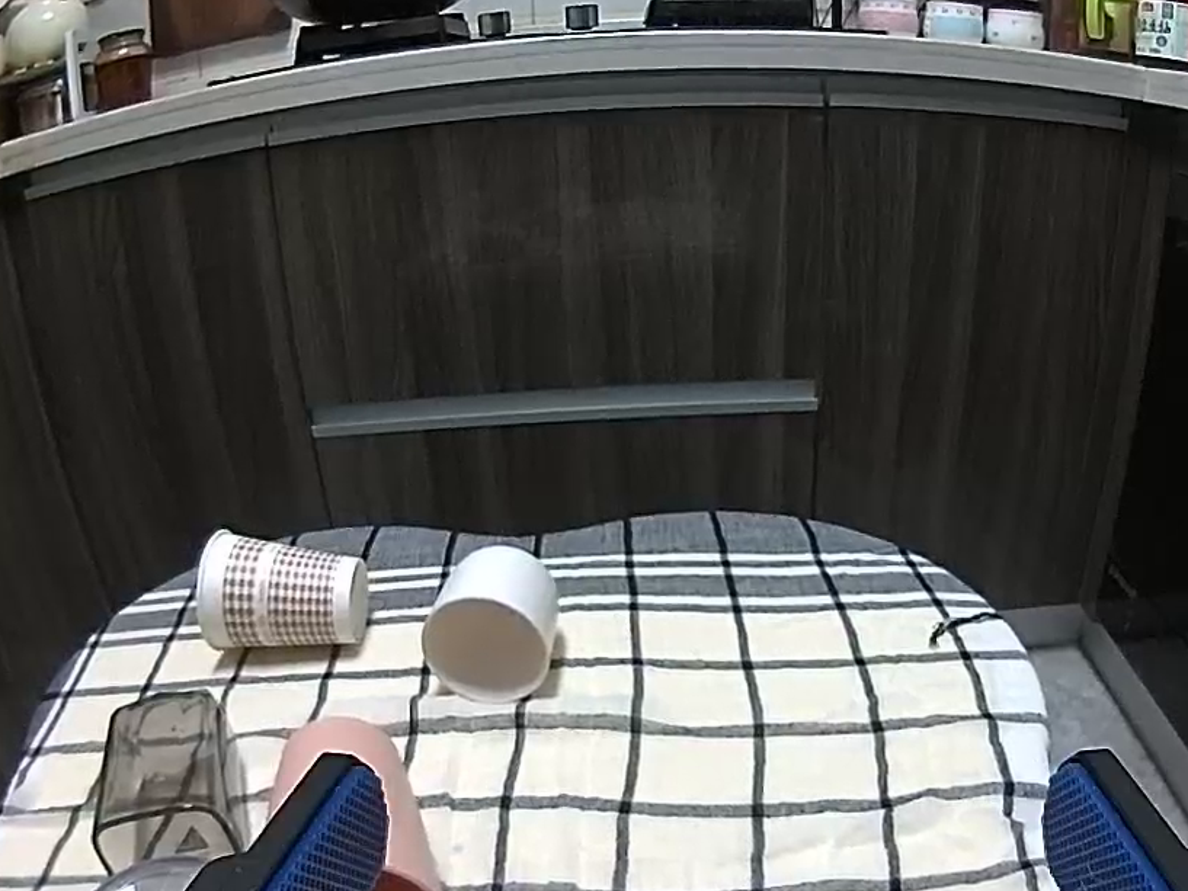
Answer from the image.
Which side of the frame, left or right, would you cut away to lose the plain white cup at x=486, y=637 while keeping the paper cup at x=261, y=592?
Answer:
right
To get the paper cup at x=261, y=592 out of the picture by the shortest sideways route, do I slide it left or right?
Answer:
left
